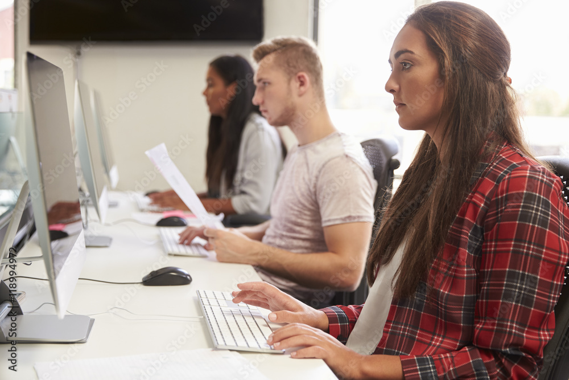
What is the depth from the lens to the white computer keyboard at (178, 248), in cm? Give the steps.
Opposite edges: (160, 238), (205, 241)
Physical span parallel to the image plane ≈ 14.7 cm
Span in pixels = √((205 - 160)² + (241 - 238)²) = 45 px
Focal length ≈ 490 px
Distance from the camera = focal length × physical span / span in pixels = 490 × 14.7 / 45 = 160.1 cm
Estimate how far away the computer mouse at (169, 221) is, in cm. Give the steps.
Opposite edges: (156, 223), (187, 223)
Physical span parallel to the image plane ≈ 12.6 cm
Span in pixels = 187 - 156 = 31 px
Distance from the camera = focal length × physical span / span in pixels = 490 × 12.6 / 31 = 199.2 cm
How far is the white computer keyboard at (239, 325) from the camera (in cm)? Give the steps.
Opposite edges: (197, 290), (283, 352)
Physical span parallel to the image plane ≈ 20.1 cm
Span in pixels = √((283 - 197)² + (352 - 290)²) = 106 px
Distance from the camera = focal length × physical span / span in pixels = 490 × 20.1 / 106 = 92.9 cm
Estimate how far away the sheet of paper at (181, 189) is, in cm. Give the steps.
Opposite edges: (154, 147), (216, 228)
Physical span parallel to the image plane ≈ 29.7 cm
Span in pixels = √((216 - 154)² + (228 - 147)²) = 102 px
Distance from the camera = focal length × physical span / span in pixels = 490 × 29.7 / 102 = 142.7 cm
